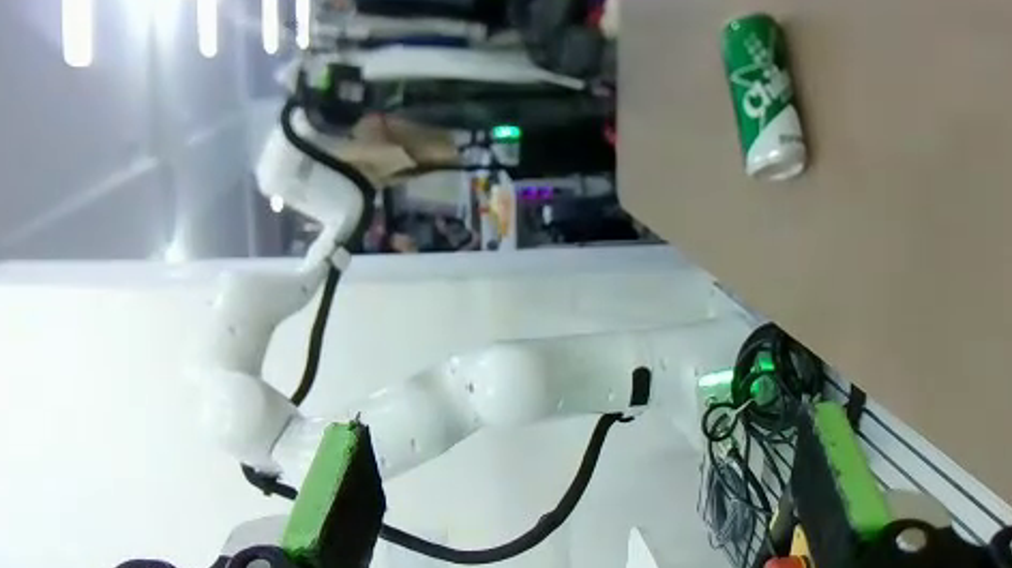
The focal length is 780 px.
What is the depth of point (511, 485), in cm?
162.5
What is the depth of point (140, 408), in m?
1.531
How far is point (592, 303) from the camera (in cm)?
172.7
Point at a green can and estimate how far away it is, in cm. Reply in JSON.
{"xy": [751, 39], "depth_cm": 63.8}
